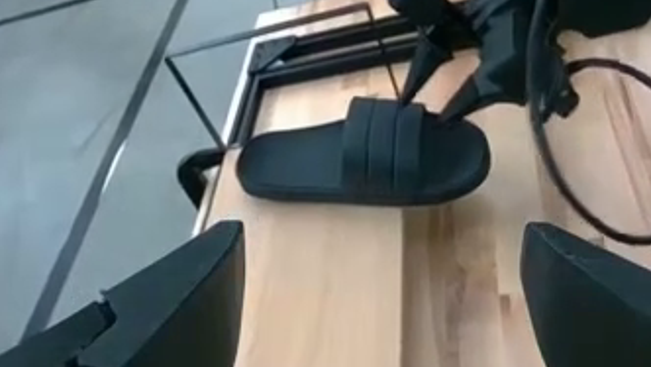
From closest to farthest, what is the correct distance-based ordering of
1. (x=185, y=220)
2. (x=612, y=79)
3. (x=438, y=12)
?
(x=438, y=12), (x=612, y=79), (x=185, y=220)

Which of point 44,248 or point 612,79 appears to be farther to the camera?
point 44,248

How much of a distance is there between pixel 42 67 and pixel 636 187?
9.789 ft

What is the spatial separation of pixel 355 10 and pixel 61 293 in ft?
4.996

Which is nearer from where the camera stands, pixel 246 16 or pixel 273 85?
pixel 273 85

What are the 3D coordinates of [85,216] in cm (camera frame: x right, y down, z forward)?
(-81.7, 11.1, 217.0)

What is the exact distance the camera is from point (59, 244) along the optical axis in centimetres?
212.3

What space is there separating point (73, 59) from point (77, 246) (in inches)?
48.12

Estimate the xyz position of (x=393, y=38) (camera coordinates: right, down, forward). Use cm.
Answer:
(8.4, -18.1, 78.1)

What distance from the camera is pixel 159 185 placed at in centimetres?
214.6

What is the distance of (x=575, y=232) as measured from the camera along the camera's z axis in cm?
53.7

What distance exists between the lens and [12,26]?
3.423 metres

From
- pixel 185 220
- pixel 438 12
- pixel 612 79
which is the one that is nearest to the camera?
pixel 438 12

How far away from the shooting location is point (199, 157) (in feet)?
2.365

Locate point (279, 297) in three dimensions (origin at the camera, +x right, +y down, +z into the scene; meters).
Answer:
(-0.039, 0.096, 0.548)

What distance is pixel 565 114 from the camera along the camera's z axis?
19.22 inches

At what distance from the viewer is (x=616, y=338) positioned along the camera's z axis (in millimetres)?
79

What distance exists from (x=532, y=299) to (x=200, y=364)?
5.3 centimetres

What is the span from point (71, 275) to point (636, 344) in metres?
2.118

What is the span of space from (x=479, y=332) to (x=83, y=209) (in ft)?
6.364

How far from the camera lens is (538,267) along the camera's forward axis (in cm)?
10.1

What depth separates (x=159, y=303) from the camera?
75 millimetres
